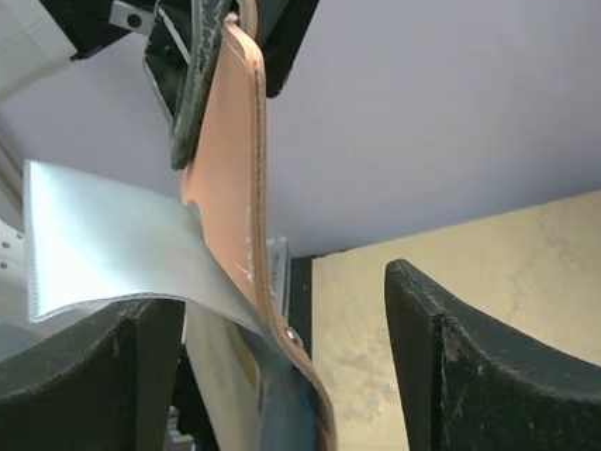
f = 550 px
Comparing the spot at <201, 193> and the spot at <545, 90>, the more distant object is the spot at <545, 90>.
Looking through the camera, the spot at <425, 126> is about 66.8 cm away.
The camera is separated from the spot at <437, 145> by 68.4 cm.
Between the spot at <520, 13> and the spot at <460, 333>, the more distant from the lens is the spot at <520, 13>.
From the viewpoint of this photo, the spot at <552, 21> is 59.0 cm away.
